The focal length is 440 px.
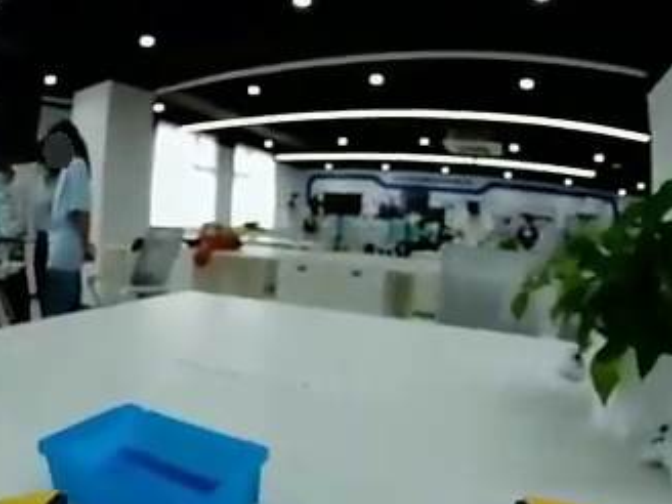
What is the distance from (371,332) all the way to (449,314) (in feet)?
2.624

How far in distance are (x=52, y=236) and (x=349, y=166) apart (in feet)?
13.022

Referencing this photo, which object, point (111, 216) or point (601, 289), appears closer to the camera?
point (601, 289)

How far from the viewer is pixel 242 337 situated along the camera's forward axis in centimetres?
85.8

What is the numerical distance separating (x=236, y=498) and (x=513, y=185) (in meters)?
5.289

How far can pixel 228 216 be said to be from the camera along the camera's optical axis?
5558mm

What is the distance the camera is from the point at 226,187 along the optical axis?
548.9cm

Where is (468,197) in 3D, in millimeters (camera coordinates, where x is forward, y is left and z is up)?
(5106, -1617, 676)

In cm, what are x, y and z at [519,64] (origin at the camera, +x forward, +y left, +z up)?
(359.7, -177.1, 179.6)

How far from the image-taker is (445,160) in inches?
203.42

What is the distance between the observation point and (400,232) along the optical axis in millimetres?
5189

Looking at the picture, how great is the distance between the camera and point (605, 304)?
0.418 m

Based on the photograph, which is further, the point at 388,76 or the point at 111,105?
the point at 388,76

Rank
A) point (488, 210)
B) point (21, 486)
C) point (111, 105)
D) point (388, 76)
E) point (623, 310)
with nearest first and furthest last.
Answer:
point (21, 486) < point (623, 310) < point (111, 105) < point (388, 76) < point (488, 210)

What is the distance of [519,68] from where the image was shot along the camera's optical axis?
368.5cm

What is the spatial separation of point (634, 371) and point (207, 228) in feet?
11.037

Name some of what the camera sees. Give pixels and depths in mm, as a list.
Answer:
- container (154, 478): 328 mm

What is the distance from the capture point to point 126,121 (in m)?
3.959
